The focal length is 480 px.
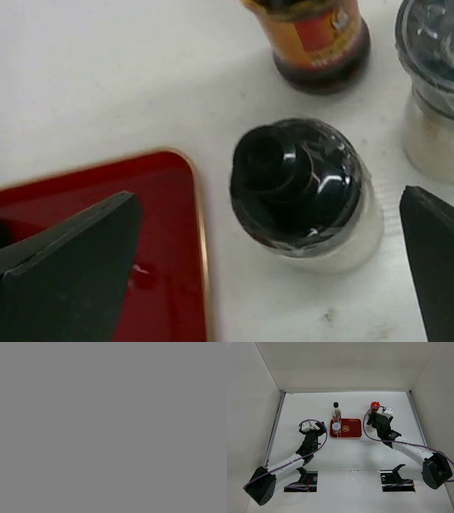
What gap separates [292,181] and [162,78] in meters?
0.227

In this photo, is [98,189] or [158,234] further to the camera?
[98,189]

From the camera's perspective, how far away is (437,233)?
0.109 m

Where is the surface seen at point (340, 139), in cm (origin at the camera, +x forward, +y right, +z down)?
(19.7, 4.8, -1.3)

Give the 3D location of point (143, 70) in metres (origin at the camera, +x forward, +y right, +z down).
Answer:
(0.382, -0.065, -0.079)

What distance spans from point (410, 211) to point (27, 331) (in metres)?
0.099

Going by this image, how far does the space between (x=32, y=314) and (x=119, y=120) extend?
293 mm

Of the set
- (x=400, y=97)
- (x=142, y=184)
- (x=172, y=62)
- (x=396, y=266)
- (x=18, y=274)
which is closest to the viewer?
(x=18, y=274)

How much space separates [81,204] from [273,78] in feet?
0.549

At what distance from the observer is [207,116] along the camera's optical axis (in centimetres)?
35.0

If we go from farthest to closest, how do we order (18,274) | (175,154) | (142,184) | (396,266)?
(142,184), (175,154), (396,266), (18,274)

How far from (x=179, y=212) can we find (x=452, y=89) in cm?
21.2

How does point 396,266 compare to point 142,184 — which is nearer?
point 396,266

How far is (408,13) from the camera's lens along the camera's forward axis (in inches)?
6.95

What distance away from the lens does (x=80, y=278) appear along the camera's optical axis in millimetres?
114

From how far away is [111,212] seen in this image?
0.434 feet

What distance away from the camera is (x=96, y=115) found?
38.6 centimetres

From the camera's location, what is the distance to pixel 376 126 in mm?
302

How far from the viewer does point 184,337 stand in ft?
1.013

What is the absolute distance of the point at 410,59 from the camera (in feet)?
0.567

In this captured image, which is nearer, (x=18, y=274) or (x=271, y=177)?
(x=18, y=274)

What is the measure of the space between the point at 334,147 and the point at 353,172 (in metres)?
0.013

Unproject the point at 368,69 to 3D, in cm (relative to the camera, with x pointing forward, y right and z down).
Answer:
(31.5, 9.7, -6.9)
